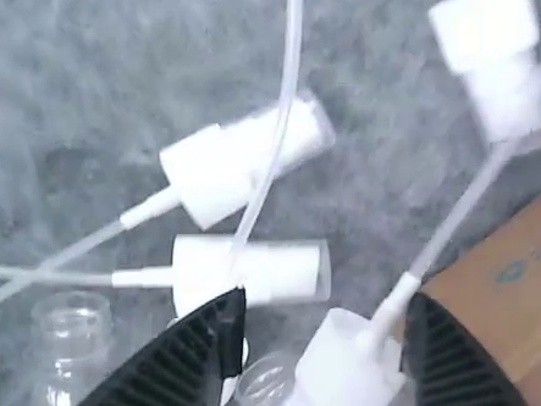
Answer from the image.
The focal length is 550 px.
Operator: If I'm looking through this camera, how far away is the point at (363,170)?
A. 31.7 cm
B. 65.4 cm
C. 15.3 cm
Robot: C
Operator: Which sits closer to the camera, the point at (465,371) or the point at (142,235), in this frame?
A. the point at (142,235)
B. the point at (465,371)
Robot: B
Operator: Find the distance between the point at (86,173) and the point at (330,160).
A. 2.6 cm
B. 6.8 cm
C. 4.2 cm
Robot: B
Operator: Camera-to-point at (330,160) range?
A. 15.3 cm
B. 7.0 cm
Robot: A
Operator: Need depth of the point at (167,82) from the camera.
A. 9.5 cm
B. 15.0 cm
Robot: B
Operator: How far away from the viewer does the point at (254,38) sit?
A. 24.8 cm
B. 14.6 cm
C. 8.6 cm
Robot: B
